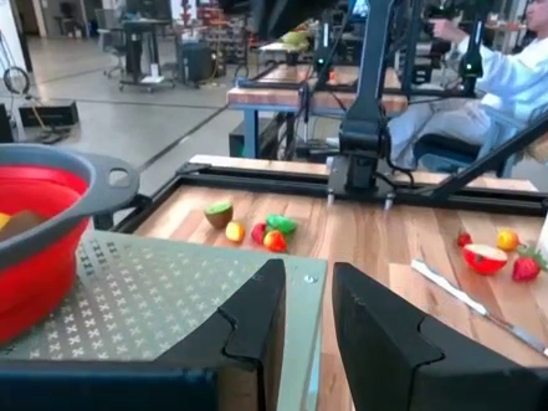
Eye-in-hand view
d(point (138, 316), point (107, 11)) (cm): 654.6
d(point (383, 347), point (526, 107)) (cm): 206.7
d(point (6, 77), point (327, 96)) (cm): 410.2
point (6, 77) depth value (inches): 169.7
